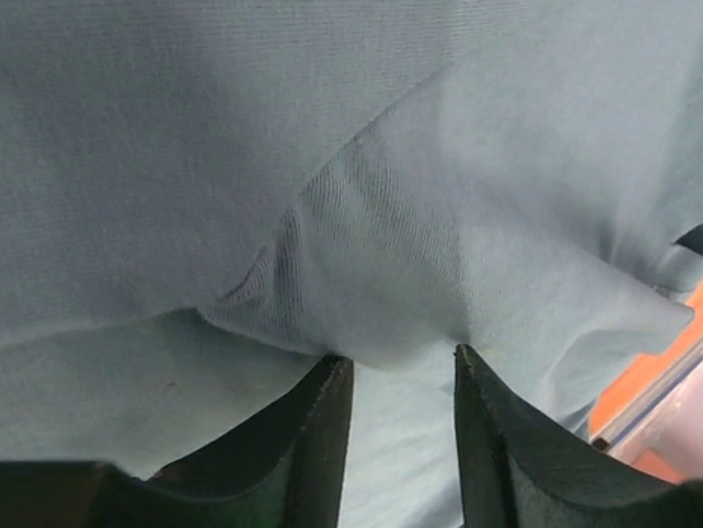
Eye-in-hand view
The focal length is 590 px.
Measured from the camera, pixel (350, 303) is twelve centimetres away.
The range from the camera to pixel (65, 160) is seven centimetres.
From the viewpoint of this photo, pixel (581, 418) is thirty-one centimetres away.
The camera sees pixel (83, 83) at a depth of seven centimetres.
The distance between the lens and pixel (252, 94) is eight centimetres.
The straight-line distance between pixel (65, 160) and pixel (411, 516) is twenty-two centimetres.
